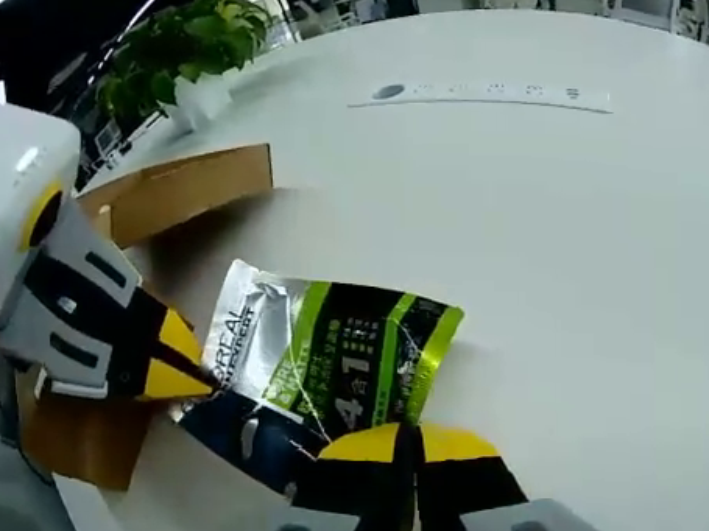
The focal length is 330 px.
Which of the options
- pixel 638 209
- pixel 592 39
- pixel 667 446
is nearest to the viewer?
pixel 667 446

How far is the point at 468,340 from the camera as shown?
0.492 feet

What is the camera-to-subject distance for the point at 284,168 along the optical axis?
0.320 m

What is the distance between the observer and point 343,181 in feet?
0.875

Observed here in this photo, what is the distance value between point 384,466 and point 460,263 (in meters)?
0.128

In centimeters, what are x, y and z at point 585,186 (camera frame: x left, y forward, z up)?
(-15.3, 17.8, 5.7)

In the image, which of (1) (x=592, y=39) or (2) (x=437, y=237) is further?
(1) (x=592, y=39)

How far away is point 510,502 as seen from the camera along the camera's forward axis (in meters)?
0.053

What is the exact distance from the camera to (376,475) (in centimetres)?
7.1

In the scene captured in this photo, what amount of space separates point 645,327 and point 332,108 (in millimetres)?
395

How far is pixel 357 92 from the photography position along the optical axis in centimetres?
39.2

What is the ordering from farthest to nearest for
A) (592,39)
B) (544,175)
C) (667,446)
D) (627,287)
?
(592,39) → (544,175) → (627,287) → (667,446)

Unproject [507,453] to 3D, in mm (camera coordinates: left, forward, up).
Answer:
(-62, 111, -80)

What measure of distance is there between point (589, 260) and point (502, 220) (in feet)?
0.196

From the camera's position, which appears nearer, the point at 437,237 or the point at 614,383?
the point at 614,383

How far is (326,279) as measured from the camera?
207 millimetres

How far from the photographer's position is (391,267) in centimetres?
19.4

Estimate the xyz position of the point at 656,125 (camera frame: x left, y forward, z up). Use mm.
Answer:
(-273, 188, 141)

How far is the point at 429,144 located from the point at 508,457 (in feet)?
0.784

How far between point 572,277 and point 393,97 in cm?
29.5

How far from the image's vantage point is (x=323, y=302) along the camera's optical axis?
17.3 centimetres

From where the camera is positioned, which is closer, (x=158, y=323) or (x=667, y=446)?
(x=667, y=446)

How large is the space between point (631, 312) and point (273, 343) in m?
0.196
